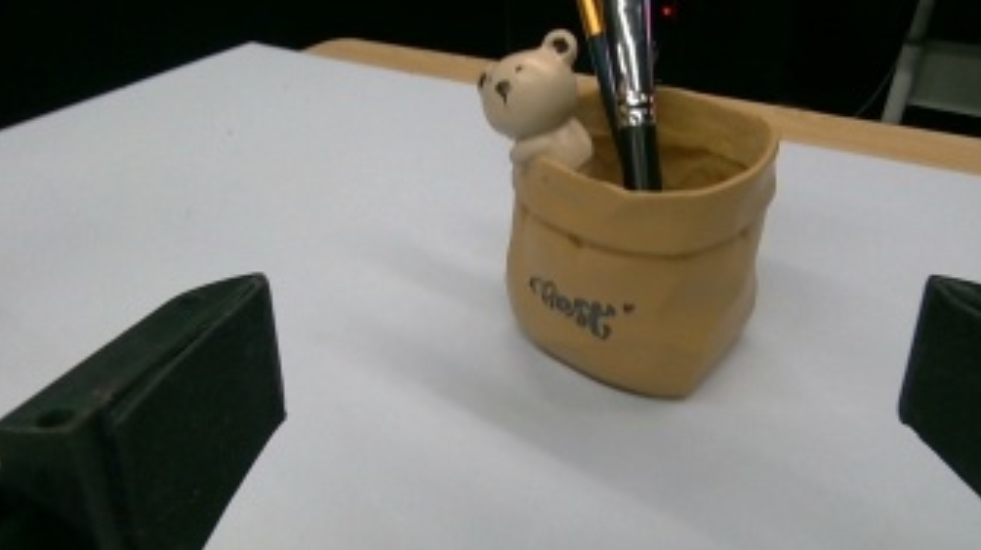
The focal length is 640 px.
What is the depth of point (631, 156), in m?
0.20
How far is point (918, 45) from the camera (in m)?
1.36
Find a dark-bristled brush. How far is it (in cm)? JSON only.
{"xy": [622, 10], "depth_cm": 19.6}
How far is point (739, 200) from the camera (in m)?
0.17
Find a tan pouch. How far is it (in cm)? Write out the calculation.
Position in the image: (631, 261)
Endpoints: (513, 216), (752, 258)
Span in the image = sqrt((752 - 513)^2 + (258 - 216)^2) = 243 px
Real span: about 7.2 cm
Depth = focal length * real span / span in the image = 640 * 7.2 / 243 = 19.0 cm
